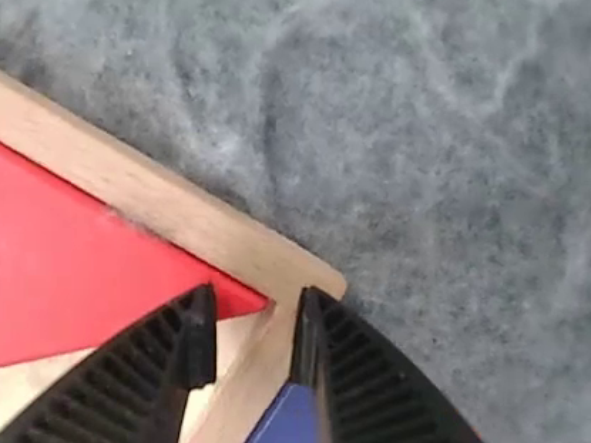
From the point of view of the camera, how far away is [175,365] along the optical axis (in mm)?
103

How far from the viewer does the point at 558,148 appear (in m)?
0.13

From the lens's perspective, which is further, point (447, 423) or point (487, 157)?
point (487, 157)

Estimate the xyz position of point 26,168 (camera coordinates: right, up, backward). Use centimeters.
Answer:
(-5.0, 1.0, -11.8)

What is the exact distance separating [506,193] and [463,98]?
0.84 inches

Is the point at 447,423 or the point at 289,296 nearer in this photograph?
the point at 447,423

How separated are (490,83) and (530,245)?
35mm

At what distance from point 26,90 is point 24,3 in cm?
1.7

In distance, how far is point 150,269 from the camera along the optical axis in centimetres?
12.4

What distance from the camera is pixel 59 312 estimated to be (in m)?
0.13

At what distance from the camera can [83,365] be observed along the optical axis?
0.317 feet

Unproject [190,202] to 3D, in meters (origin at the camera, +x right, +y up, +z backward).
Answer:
(-0.020, 0.003, -0.120)

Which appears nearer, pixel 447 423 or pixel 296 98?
pixel 447 423

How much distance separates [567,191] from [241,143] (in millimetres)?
67

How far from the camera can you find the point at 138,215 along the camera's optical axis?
0.397ft

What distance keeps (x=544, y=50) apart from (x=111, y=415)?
102 millimetres

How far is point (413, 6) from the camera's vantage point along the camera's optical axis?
0.12 meters

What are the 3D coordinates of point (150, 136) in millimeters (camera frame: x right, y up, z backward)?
(-29, 17, -126)

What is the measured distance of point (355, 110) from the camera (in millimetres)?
128

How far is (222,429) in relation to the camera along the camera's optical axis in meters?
0.14

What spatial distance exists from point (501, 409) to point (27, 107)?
0.385 feet
